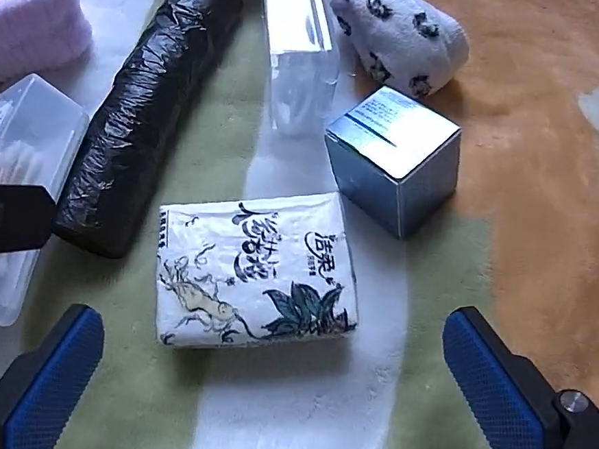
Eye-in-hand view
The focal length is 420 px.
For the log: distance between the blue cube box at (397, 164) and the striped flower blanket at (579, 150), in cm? 10.5 centimeters
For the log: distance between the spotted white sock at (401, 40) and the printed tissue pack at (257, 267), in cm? 11.4 centimeters
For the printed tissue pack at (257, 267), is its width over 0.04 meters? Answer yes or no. Yes
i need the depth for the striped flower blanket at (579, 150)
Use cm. 15.6 centimeters
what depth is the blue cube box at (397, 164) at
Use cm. 13.3 centimeters
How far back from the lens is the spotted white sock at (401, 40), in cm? 16.7 centimeters
